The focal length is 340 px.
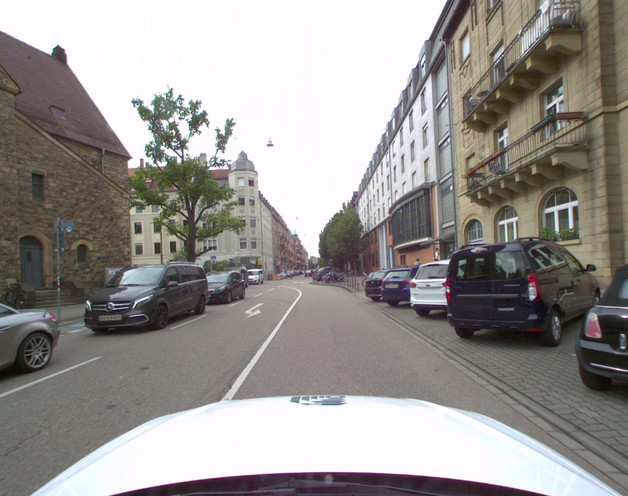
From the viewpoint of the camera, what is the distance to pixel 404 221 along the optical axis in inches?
1224

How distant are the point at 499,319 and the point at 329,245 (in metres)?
60.0

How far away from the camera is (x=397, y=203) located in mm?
32091

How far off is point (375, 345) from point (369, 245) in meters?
52.0

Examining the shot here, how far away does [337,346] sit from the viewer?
21.1 feet

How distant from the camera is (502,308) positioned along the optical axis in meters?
5.57

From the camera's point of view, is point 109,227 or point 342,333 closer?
point 342,333

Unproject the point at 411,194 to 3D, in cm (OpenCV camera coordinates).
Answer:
(817, -434, 2860)

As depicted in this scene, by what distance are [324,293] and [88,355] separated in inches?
628

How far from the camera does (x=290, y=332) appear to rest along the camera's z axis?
801cm

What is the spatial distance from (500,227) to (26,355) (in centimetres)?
1763

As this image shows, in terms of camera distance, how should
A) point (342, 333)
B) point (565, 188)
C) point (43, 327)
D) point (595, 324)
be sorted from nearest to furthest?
point (595, 324), point (43, 327), point (342, 333), point (565, 188)

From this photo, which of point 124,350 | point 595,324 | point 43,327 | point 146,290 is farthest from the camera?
point 146,290

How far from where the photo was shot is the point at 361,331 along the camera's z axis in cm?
781

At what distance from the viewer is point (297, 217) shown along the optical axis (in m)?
46.6

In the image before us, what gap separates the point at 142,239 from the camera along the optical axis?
5810cm

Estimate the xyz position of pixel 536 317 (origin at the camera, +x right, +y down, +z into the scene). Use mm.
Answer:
(3515, 1095, 5257)

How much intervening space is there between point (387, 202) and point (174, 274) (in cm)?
3531

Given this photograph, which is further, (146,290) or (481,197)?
(481,197)

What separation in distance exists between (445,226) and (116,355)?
22594 millimetres

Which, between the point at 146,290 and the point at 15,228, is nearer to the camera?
the point at 146,290

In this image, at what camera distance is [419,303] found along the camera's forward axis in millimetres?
9106

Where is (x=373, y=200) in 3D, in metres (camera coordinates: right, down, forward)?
(9.43, -7.23, 53.48)
